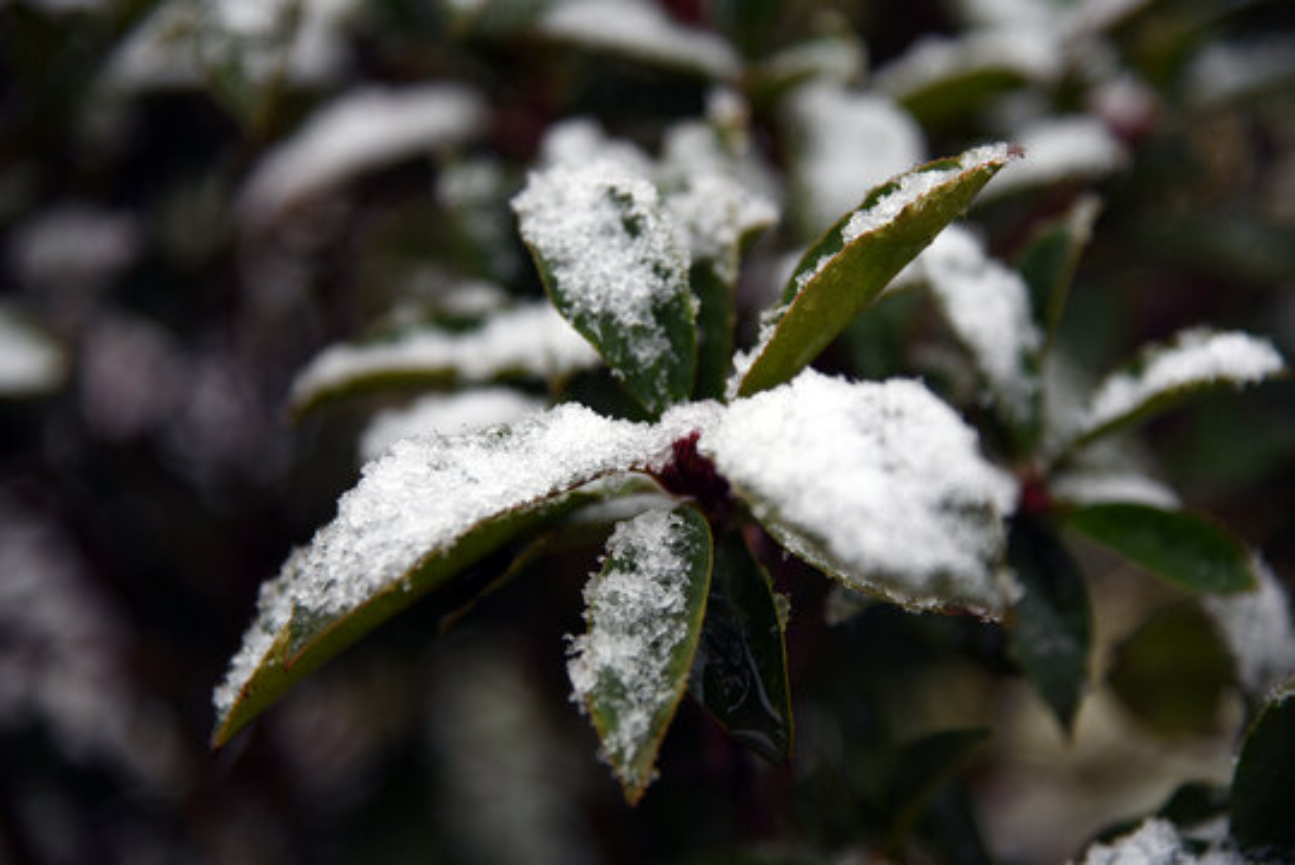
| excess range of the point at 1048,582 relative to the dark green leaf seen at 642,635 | 0.042 meters |
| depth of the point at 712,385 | 0.193 meters |
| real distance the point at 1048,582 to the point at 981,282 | 0.045 meters |
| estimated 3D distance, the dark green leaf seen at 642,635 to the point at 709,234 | 0.063 meters |
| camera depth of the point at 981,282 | 0.215 meters |
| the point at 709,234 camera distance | 0.202 meters |
